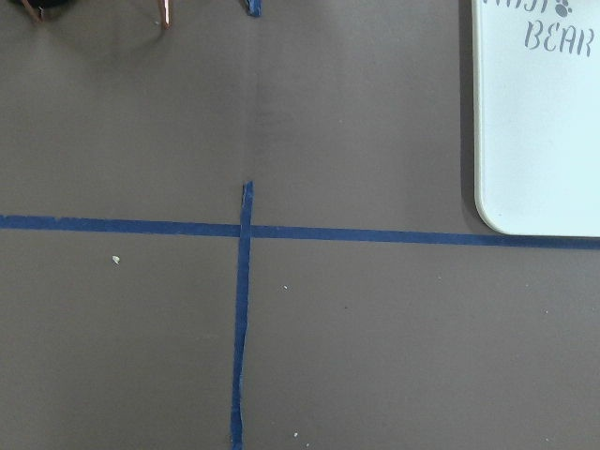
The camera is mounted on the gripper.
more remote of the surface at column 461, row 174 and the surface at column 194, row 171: the surface at column 461, row 174
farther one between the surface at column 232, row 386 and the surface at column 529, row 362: the surface at column 529, row 362
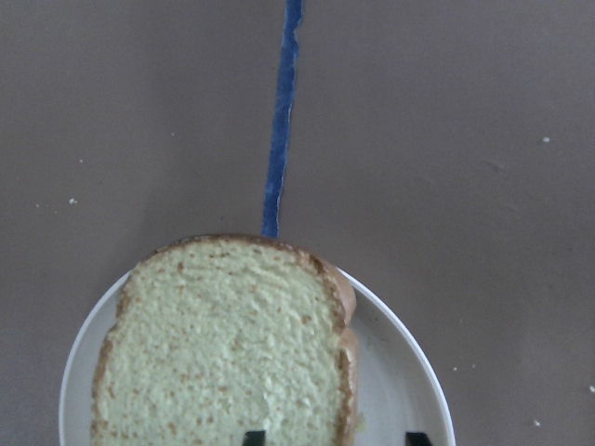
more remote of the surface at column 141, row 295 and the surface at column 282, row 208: the surface at column 282, row 208
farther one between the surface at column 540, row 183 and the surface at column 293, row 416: the surface at column 540, row 183
